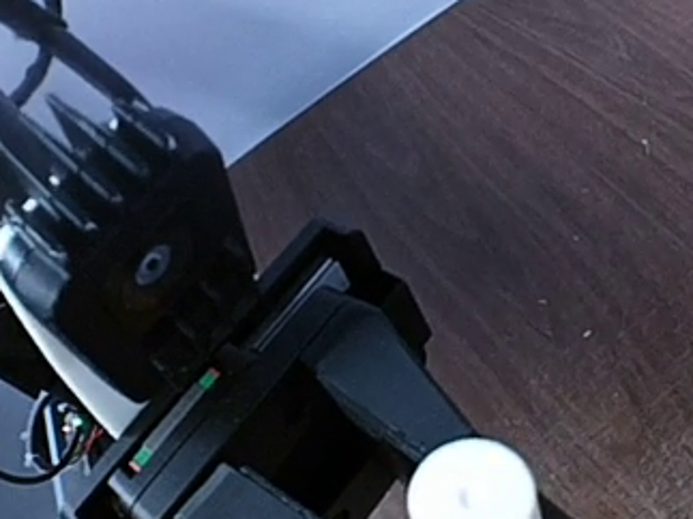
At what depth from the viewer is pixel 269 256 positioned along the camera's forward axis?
594 millimetres

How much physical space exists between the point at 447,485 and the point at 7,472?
0.629m

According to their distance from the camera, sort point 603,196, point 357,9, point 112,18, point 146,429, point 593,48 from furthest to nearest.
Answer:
point 357,9, point 112,18, point 593,48, point 603,196, point 146,429

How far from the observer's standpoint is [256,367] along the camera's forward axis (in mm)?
165

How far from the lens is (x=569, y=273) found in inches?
17.82

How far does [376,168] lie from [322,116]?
4.05 inches

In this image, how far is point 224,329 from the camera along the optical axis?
0.549 feet

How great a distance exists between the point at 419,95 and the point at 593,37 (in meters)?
0.157

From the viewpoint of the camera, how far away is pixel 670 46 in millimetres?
511

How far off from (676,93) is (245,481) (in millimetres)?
459

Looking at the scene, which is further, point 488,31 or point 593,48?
point 488,31

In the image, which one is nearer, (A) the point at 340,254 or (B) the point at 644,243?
(A) the point at 340,254

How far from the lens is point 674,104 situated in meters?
0.481

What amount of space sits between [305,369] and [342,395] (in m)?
0.014

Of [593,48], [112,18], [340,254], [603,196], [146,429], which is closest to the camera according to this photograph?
[146,429]

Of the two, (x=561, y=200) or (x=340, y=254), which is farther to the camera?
(x=561, y=200)

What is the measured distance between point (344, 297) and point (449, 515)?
0.087 m

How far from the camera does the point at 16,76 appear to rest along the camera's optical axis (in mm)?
604

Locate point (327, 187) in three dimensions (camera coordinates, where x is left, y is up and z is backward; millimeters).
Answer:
(16, 60, -607)

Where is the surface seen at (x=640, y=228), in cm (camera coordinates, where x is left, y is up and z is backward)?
(-18.9, 1.8, -44.4)

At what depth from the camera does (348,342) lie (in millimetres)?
162

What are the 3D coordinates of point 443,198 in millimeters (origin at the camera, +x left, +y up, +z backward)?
(-72, 46, -538)

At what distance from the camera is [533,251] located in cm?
47.5
